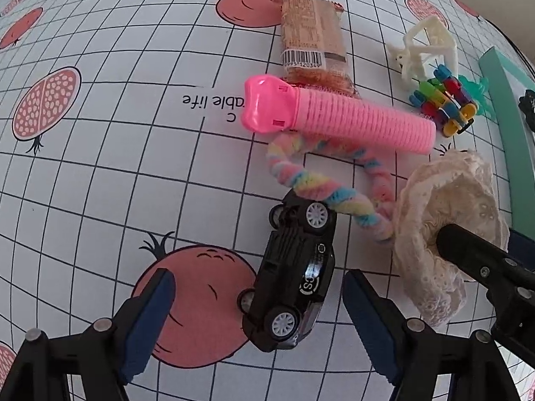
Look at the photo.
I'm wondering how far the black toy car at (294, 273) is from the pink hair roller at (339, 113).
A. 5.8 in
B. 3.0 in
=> B
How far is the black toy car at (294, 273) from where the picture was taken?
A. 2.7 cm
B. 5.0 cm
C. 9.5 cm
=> C
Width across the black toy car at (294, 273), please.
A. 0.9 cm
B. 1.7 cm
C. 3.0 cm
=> C
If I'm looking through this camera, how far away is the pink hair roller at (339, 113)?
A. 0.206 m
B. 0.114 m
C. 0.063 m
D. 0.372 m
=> B
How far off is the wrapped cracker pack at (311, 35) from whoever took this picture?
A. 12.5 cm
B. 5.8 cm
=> A
